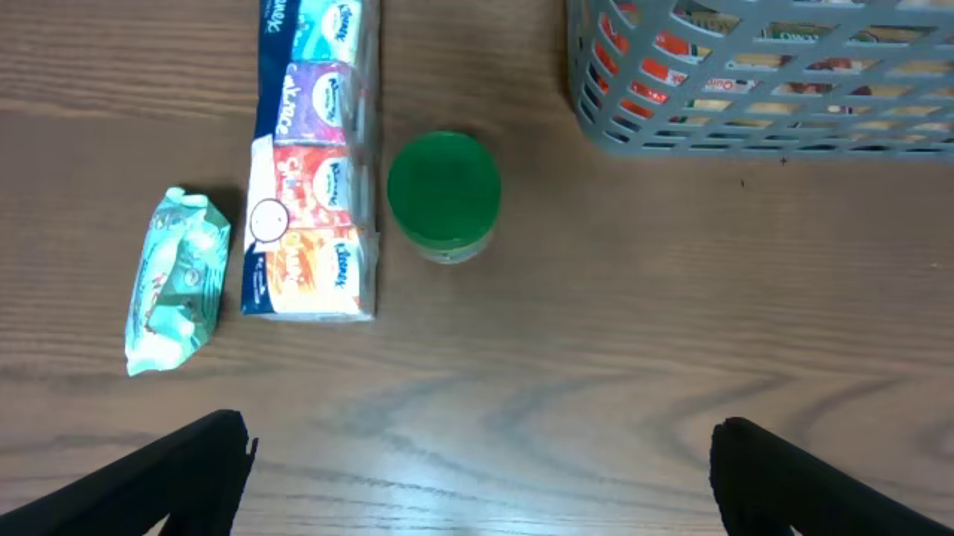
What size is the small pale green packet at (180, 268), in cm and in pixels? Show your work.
True size ≈ 11.9 cm
Opposite edges: (163, 369), (194, 193)
Size in the image = √((194 - 163)² + (369 - 193)²) = 179 px
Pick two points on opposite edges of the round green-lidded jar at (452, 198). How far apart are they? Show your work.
True size ≈ 6.4 cm
Opposite edges: (386, 198), (500, 198)
Size in the image = 500 - 386 = 114 px
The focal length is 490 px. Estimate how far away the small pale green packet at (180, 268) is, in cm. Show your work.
Depth = focal length × true size / size in the image = 490 × 11.9 / 179 = 32.6 cm
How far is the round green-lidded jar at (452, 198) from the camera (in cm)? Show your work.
Depth = focal length × true size / size in the image = 490 × 6.4 / 114 = 27.5 cm
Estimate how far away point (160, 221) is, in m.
0.314
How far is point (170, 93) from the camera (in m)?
0.366
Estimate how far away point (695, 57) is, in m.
0.211
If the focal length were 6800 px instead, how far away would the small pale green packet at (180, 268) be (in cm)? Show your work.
Depth = focal length × true size / size in the image = 6800 × 11.9 / 179 = 452.1 cm
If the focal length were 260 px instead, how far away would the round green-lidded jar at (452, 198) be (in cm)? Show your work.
Depth = focal length × true size / size in the image = 260 × 6.4 / 114 = 14.6 cm
